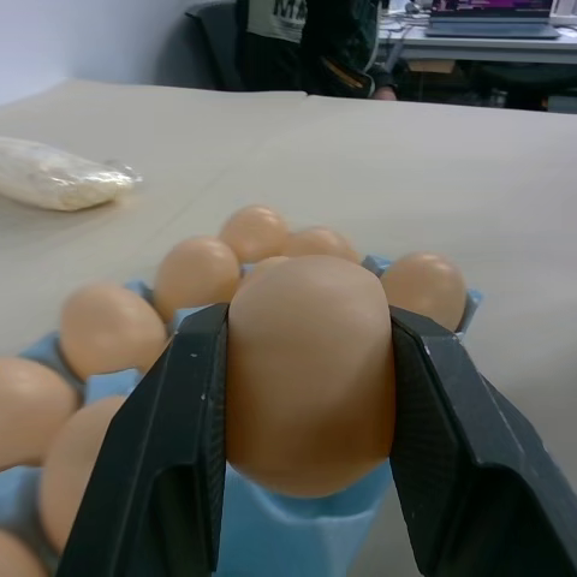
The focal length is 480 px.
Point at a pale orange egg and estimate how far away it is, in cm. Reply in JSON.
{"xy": [307, 361], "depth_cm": 8.5}
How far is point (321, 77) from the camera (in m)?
0.98
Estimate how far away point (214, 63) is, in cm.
96.3
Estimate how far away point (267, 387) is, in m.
0.09
